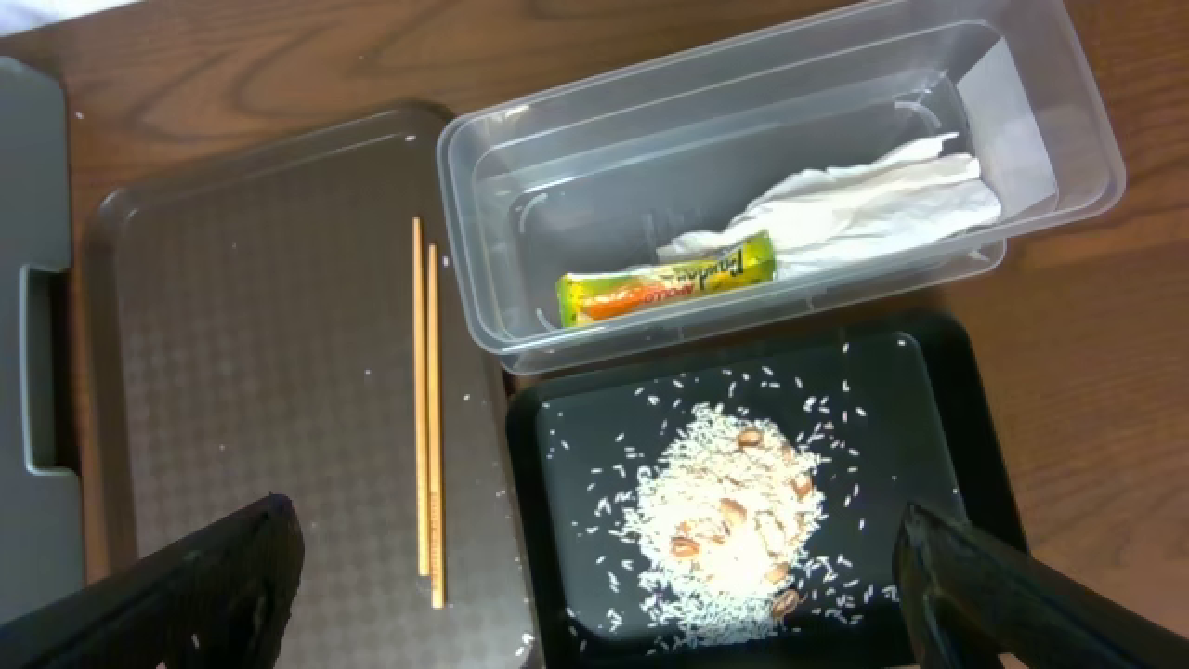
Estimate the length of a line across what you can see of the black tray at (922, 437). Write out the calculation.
Physical span ≈ 28.3 cm
Edges: (528, 555), (1005, 472)
Span in pixels = √((1005 − 528)² + (555 − 472)²) = 484 px
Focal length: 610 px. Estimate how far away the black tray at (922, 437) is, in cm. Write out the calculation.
Depth = focal length × physical span ÷ span in pixels = 610 × 28.3 ÷ 484 = 35.7 cm
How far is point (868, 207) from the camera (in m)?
0.36
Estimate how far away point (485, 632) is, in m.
0.38
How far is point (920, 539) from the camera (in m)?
0.09
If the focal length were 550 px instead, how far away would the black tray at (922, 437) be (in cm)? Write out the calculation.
Depth = focal length × physical span ÷ span in pixels = 550 × 28.3 ÷ 484 = 32.2 cm
